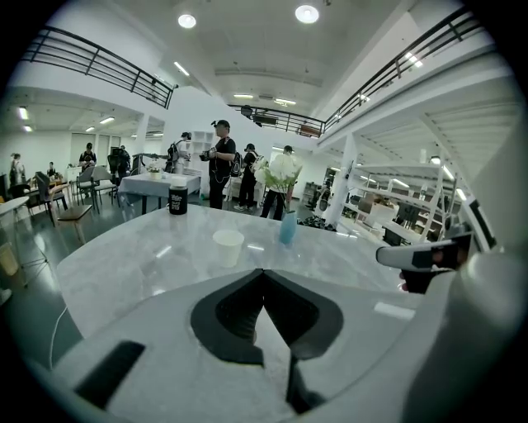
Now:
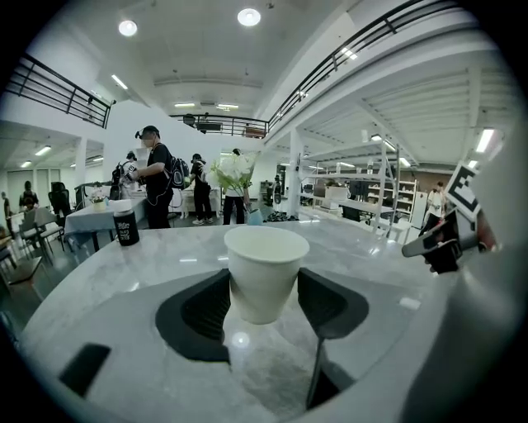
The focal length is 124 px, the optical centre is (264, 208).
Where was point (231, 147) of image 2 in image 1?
[283, 143]
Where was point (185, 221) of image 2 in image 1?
[227, 203]
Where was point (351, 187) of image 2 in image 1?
[401, 209]
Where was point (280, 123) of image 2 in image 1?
[337, 126]
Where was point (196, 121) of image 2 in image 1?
[253, 113]
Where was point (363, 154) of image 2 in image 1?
[419, 176]
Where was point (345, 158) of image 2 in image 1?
[399, 175]
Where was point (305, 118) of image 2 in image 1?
[364, 125]
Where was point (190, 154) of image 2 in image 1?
[245, 143]
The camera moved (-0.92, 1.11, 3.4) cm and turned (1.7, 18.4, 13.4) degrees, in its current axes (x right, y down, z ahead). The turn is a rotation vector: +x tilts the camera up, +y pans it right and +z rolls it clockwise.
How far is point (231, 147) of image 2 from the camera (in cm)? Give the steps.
Same point in image 1: (283, 143)
Lens distortion: small
With the camera's turn undone = (283, 143) rotated by (-1.7, -18.4, -13.4) degrees = (228, 148)
Shift in x = 228 - 231 = -3 px, too small to triangulate
Depth: about 440.6 cm
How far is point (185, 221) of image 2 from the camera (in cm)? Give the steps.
Same point in image 1: (227, 203)
Lens distortion: too large to triangulate
Depth: about 263.3 cm
